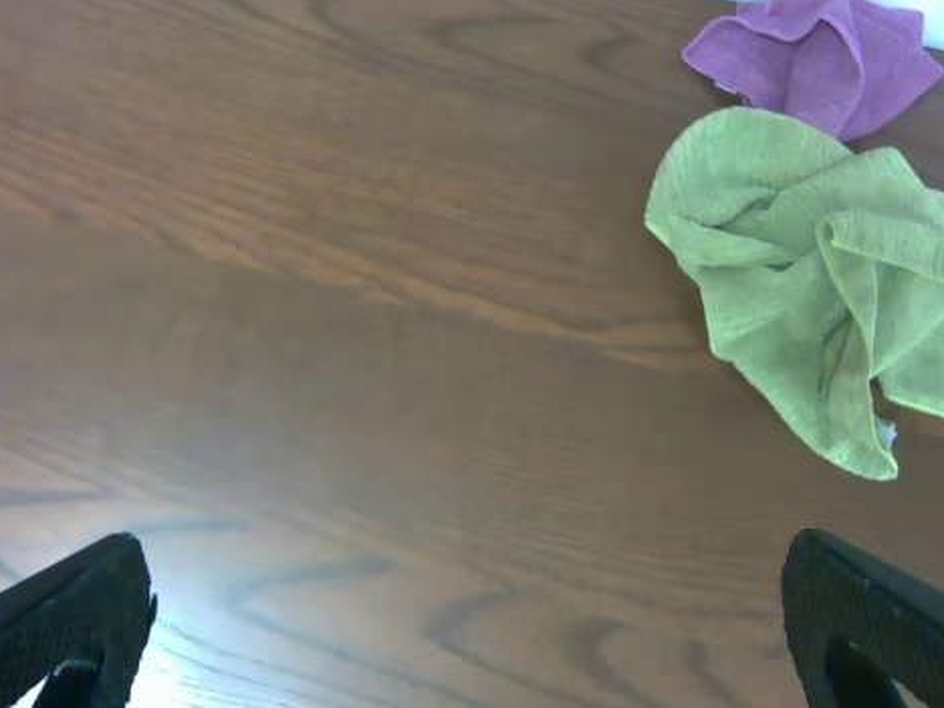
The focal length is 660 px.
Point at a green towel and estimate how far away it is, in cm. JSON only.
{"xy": [854, 295], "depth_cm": 43.1}
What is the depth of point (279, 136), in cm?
52.6
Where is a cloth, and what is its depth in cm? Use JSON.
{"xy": [813, 51], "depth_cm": 51.9}
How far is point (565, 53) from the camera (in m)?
0.556
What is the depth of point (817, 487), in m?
0.469
